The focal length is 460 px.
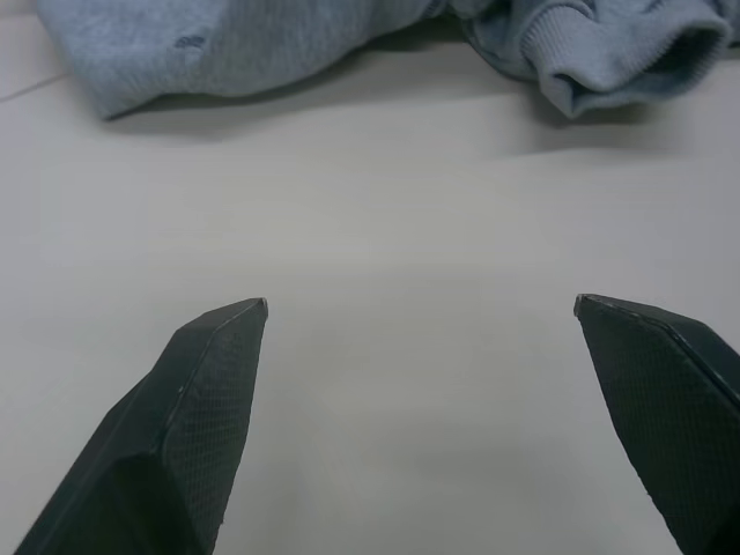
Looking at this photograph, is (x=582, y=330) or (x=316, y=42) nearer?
(x=582, y=330)

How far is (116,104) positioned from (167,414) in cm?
22.3

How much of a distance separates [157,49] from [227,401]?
0.207 m

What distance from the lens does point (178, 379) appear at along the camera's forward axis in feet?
0.210

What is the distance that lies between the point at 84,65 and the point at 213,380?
0.224 m

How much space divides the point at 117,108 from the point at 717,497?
0.270m

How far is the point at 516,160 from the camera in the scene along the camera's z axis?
0.625 feet

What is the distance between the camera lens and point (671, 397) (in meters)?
0.069

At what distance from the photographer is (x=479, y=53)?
23.8 cm

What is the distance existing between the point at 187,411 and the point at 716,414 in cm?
7.2

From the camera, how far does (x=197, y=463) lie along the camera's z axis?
63mm

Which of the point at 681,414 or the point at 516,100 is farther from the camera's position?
the point at 516,100

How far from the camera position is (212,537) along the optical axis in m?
0.067

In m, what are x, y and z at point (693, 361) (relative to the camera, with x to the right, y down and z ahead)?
(0.047, 0.012, 0.066)

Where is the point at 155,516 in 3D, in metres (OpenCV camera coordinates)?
(-0.028, 0.031, 0.059)

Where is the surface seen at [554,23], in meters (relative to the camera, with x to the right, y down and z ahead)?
(0.081, -0.113, 0.199)

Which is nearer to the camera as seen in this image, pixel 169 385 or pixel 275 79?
pixel 169 385

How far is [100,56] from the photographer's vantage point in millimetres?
219

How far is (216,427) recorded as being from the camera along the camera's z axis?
0.229 ft

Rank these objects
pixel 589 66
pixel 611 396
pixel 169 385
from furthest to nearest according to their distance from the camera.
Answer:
pixel 589 66 → pixel 611 396 → pixel 169 385

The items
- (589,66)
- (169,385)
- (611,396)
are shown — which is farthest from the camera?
(589,66)

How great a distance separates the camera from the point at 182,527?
0.060 m

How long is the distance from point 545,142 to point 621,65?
0.128ft
